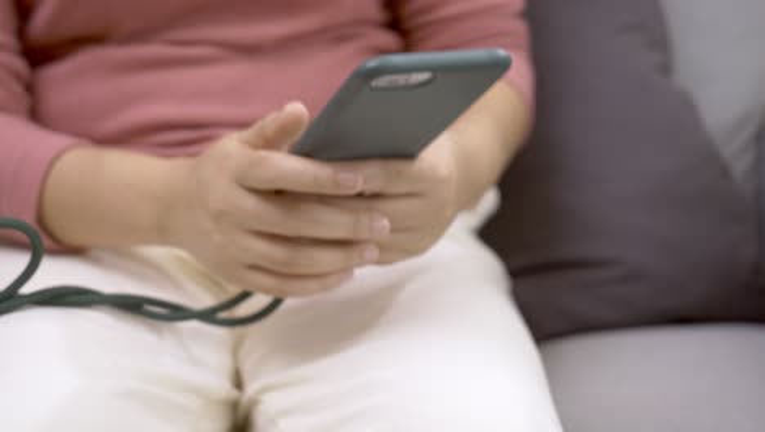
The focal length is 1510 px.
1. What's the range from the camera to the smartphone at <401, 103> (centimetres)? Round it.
73
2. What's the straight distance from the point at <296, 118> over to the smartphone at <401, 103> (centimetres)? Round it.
7
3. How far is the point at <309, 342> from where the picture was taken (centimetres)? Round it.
86
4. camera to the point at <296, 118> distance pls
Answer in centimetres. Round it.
77
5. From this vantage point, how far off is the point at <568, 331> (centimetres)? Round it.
102
